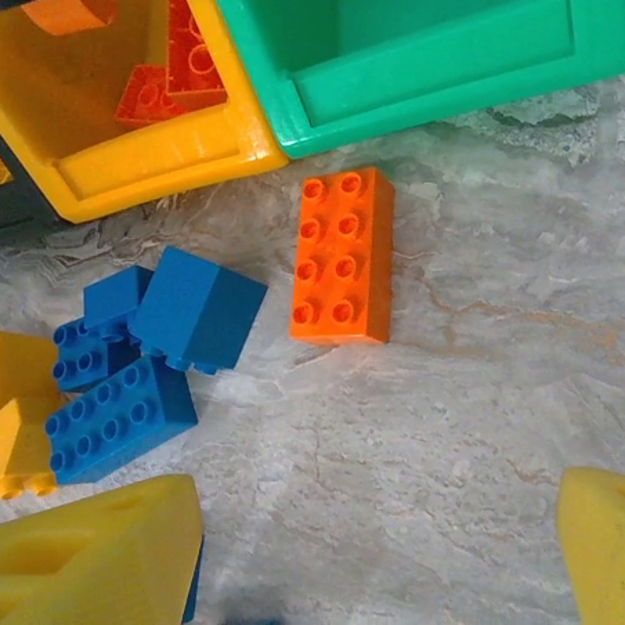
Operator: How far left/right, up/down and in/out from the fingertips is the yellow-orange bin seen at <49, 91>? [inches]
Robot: left: 5.7, up: 2.0, forward: 7.4
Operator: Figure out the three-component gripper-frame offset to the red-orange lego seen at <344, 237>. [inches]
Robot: left: 0.4, up: 0.3, forward: 4.5
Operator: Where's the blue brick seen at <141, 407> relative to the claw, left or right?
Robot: left
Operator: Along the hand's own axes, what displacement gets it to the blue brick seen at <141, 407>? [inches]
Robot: left: 3.7, down: 2.5, forward: 4.3
